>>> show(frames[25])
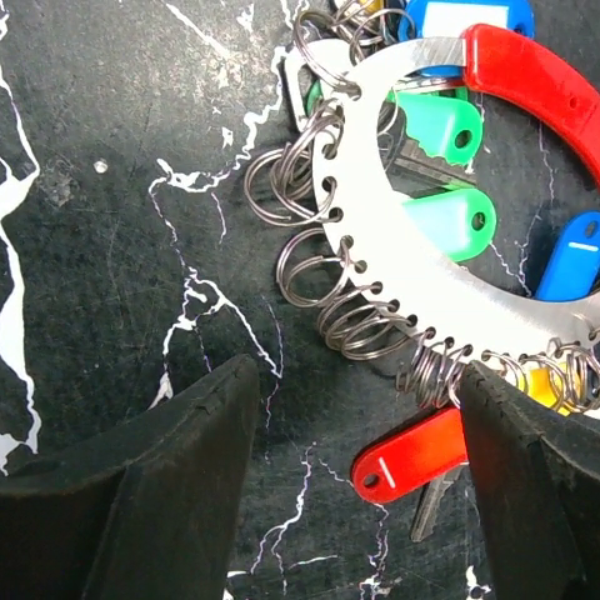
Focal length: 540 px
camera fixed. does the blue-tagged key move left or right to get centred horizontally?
left
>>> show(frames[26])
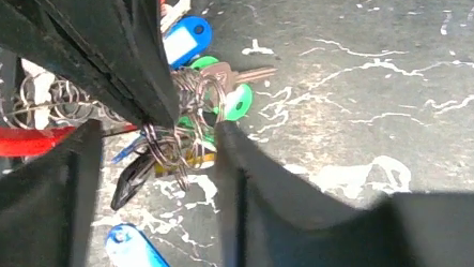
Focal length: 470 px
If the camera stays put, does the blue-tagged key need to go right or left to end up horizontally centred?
right
